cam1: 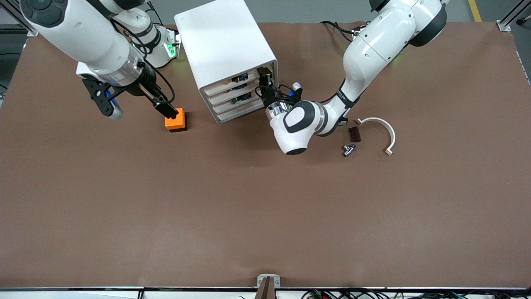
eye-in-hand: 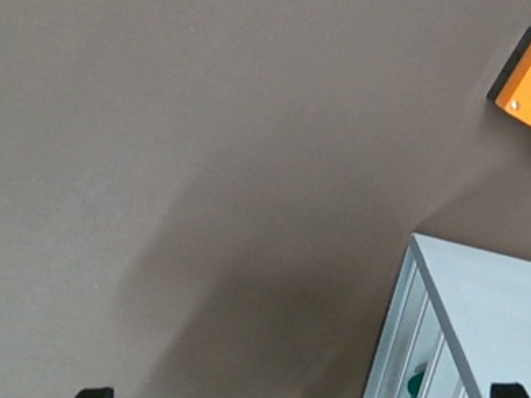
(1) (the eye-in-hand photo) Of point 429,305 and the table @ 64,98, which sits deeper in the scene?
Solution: It would be the table @ 64,98.
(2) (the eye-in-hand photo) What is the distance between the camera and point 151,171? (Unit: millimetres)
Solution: Roughly 576mm.
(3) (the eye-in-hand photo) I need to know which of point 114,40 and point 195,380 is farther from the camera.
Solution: It's point 195,380.
